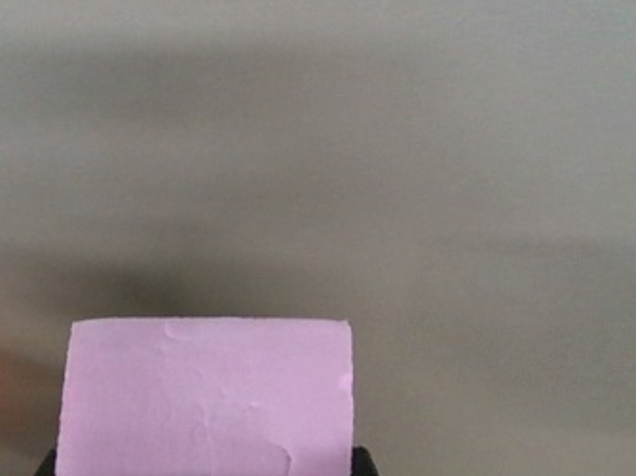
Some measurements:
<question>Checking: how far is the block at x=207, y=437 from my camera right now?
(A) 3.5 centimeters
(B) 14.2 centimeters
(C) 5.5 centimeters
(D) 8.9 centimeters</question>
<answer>(B) 14.2 centimeters</answer>
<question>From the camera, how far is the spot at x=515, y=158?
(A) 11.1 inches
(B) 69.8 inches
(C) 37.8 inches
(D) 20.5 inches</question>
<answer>(A) 11.1 inches</answer>
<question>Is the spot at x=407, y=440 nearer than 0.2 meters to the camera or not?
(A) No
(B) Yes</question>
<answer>(A) No</answer>
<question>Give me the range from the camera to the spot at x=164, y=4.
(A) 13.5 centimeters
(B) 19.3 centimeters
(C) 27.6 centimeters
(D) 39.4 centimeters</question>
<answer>(C) 27.6 centimeters</answer>
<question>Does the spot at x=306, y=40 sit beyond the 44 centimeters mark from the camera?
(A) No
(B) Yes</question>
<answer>(A) No</answer>
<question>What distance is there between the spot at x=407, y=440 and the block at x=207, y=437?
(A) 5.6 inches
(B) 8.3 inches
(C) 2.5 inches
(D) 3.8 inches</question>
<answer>(B) 8.3 inches</answer>
